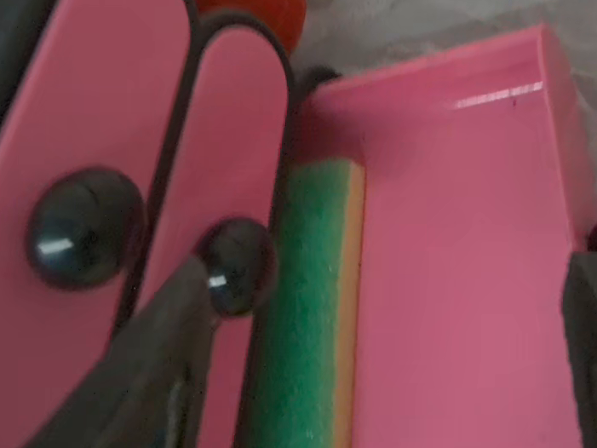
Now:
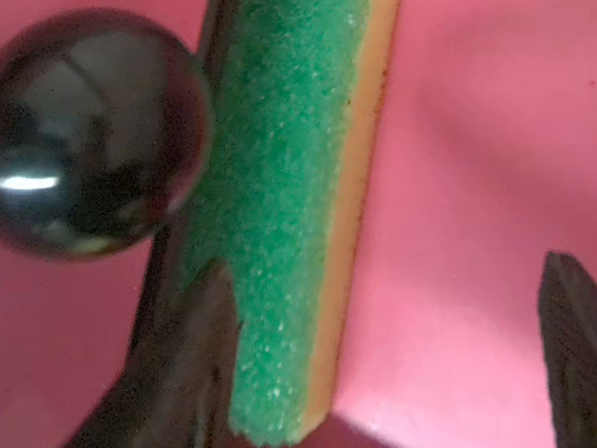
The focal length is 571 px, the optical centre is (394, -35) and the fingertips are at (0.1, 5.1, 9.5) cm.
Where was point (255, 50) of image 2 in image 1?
[286, 258]
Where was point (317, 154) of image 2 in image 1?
[325, 308]
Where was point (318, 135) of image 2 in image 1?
[325, 297]
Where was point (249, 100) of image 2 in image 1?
[286, 285]
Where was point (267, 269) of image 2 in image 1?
[304, 387]
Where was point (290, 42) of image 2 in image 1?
[305, 249]
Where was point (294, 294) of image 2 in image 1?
[320, 400]
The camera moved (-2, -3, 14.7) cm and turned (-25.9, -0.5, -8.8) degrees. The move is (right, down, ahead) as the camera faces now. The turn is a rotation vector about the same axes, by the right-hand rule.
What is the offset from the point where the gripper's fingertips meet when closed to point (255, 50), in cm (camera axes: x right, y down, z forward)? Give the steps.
In image 1: (286, 258)
Lens distortion: small, but non-square pixels can throw off triangulation
Depth: about 14.3 cm
Right of the camera = (x - centre x) * depth / focal length = (255 - 394) * 14.3 / 571 = -3.5 cm
Down from the camera = (y - centre y) * depth / focal length = (50 - (-35)) * 14.3 / 571 = 2.1 cm
From the fingertips = (right, down, depth) - fingertips = (-3.5, 2.1, 14.3) - (0.1, 5.1, 9.5) = (-3.6, -3.0, 4.8) cm
Would the fingertips close on that exact spot? no
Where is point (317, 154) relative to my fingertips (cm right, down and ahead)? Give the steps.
In image 1: (325, 308)
Lens distortion: small, but non-square pixels can throw off triangulation
Depth: about 13.3 cm
Right of the camera: about -1.8 cm
Down from the camera: about 4.1 cm
From the fingertips = (right, down, depth) - fingertips = (-1.8, 4.1, 13.3) - (0.1, 5.1, 9.5) = (-1.9, -1.0, 3.8) cm
Would the fingertips close on that exact spot? no
